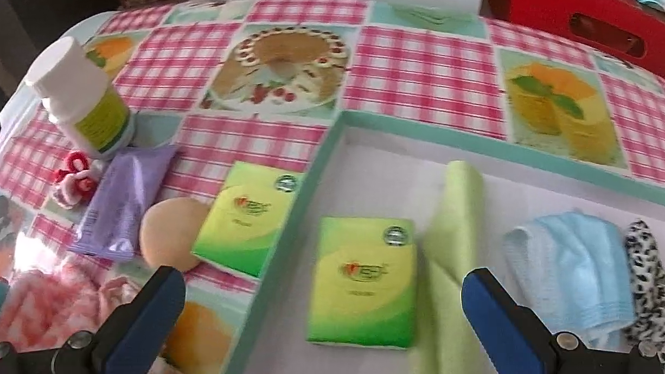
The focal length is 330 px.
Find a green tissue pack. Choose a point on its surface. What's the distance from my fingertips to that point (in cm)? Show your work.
Where the fingertips would meet: pixel (323, 263), depth ≈ 12.9 cm
Green tissue pack: pixel (364, 291), depth ≈ 13.9 cm
Ahead = object depth - fingertip depth = 13.9 - 12.9 = 1.0 cm
Right of the fingertips ≈ 1.8 cm
Down from the fingertips ≈ 1.6 cm
Straight-line distance = √(ahead² + right² + down²) = √(1.0² + 1.8² + 1.6²) = 2.6 cm
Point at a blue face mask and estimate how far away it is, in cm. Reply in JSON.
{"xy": [569, 262], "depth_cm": 13.3}
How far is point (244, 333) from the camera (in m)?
0.134
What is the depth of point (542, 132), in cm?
20.5
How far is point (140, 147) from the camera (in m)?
0.241
